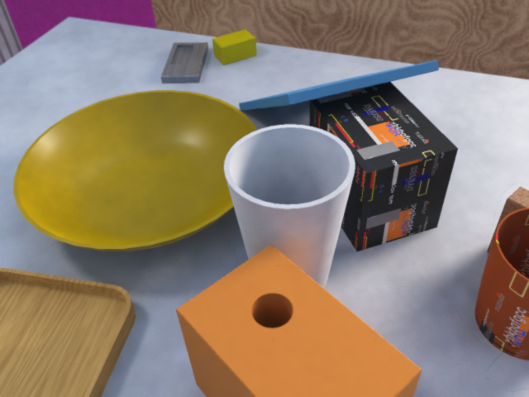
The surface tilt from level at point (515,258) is 86 deg.
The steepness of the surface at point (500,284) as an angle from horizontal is 88 deg.
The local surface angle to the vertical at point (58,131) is 34 deg.
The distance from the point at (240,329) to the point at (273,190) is 12 centimetres.
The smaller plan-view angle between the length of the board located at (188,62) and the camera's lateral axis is 87 deg.
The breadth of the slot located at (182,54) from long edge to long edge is 2 centimetres.
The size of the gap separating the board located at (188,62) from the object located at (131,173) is 8 centimetres.
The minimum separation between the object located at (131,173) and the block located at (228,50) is 11 centimetres.
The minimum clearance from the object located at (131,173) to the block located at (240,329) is 7 centimetres.
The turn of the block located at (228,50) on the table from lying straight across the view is 28 deg.
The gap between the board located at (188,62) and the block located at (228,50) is 1 centimetre.
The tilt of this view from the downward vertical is 46 deg.
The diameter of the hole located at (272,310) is 2 centimetres.
